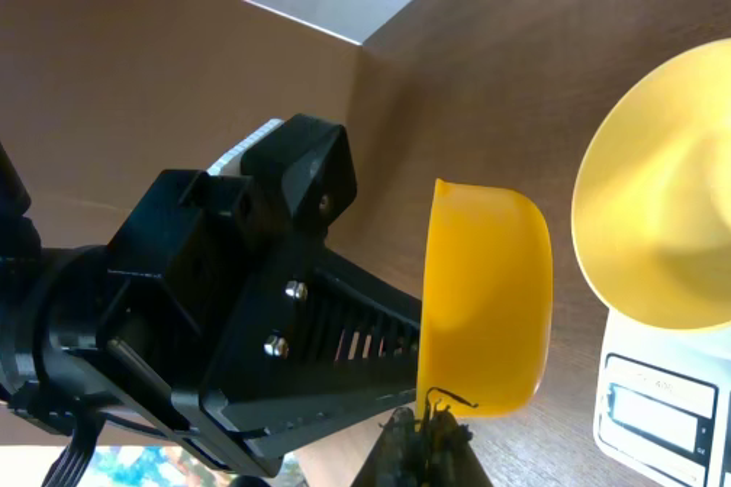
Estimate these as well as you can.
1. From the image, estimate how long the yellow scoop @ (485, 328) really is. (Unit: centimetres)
6.0 centimetres
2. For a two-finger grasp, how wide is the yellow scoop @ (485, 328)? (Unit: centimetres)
3.3 centimetres
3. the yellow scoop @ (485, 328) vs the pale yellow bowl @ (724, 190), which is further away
the pale yellow bowl
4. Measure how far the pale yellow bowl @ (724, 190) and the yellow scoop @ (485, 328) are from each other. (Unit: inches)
6.7 inches
